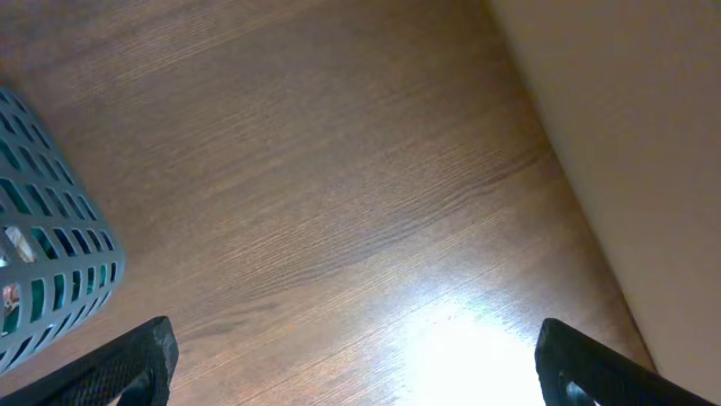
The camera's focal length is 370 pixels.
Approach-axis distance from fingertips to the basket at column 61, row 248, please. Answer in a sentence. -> It's 0.137 metres.
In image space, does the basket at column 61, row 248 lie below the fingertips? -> No.
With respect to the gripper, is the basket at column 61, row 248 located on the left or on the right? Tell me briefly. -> Left, no doubt.
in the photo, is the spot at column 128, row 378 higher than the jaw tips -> No.
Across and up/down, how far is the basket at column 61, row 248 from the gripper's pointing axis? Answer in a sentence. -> It's 0.202 metres to the left and 0.060 metres down.
